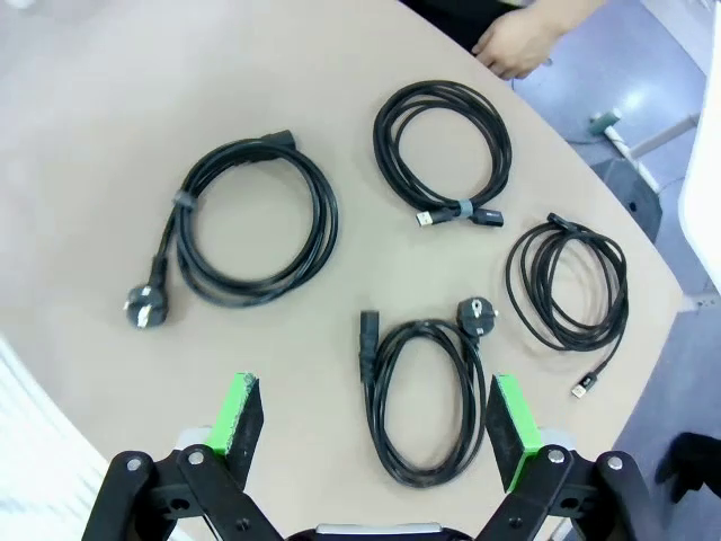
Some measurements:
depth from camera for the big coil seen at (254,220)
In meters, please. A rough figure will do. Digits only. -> 0.36
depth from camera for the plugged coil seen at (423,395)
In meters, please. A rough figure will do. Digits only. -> 0.37
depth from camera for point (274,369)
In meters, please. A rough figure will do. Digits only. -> 0.35
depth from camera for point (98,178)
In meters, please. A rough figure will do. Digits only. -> 0.34
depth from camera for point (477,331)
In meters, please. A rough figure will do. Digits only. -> 0.35
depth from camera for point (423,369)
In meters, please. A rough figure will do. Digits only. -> 0.37
